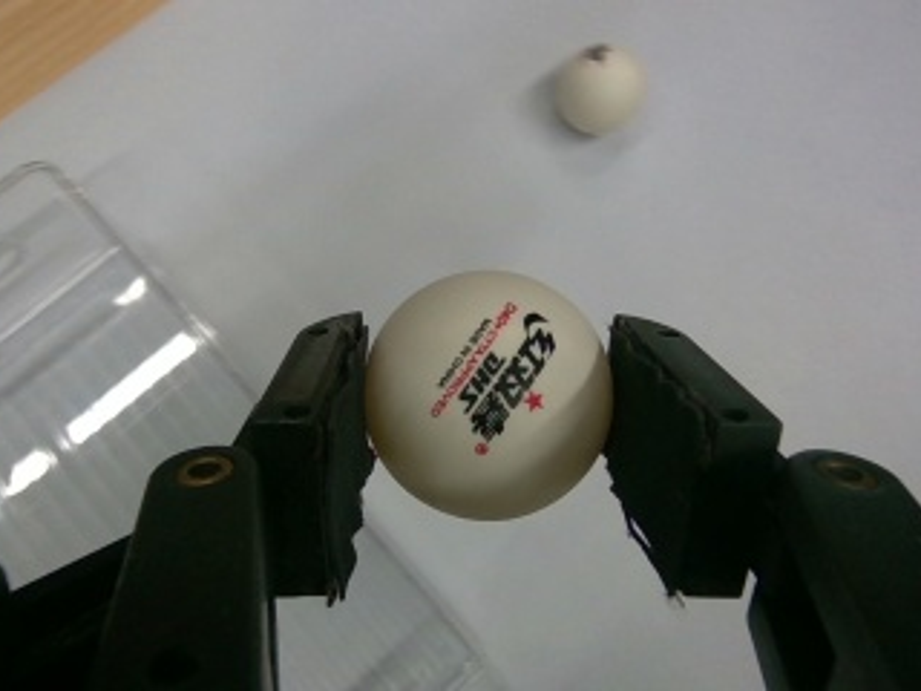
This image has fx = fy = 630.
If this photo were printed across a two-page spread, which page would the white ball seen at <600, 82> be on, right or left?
right
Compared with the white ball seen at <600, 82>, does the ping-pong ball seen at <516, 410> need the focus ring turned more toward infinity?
no
